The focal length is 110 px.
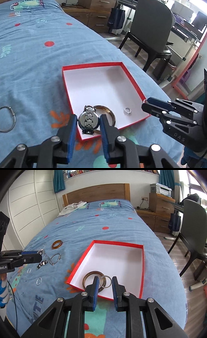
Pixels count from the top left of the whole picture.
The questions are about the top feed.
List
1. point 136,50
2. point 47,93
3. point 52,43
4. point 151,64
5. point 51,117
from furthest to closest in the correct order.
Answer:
point 136,50 > point 151,64 > point 52,43 > point 47,93 > point 51,117

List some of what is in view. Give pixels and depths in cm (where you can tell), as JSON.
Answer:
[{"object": "chair", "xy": [151, 23], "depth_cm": 82.3}, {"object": "watch", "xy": [89, 120], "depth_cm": 10.9}, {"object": "ring", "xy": [127, 110]}]

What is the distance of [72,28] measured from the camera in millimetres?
608

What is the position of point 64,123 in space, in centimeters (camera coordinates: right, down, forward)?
(-8.8, 9.0, 23.7)

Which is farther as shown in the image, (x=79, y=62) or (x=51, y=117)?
(x=79, y=62)

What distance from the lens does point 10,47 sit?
1.167ft

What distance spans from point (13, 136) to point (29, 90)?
134 millimetres

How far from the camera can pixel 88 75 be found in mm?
356

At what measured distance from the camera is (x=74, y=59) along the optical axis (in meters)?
0.393

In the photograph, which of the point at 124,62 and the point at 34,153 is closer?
the point at 34,153

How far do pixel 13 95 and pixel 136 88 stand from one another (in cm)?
35.1

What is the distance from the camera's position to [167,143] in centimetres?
26.8

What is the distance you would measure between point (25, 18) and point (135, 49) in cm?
160.9

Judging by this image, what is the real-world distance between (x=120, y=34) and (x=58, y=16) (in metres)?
1.362

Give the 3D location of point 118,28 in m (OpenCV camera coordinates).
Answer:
(0.259, -0.877, 1.666)

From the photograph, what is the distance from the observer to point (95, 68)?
1.180ft

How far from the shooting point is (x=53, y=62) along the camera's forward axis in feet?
1.172

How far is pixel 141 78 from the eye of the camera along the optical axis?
0.433 metres
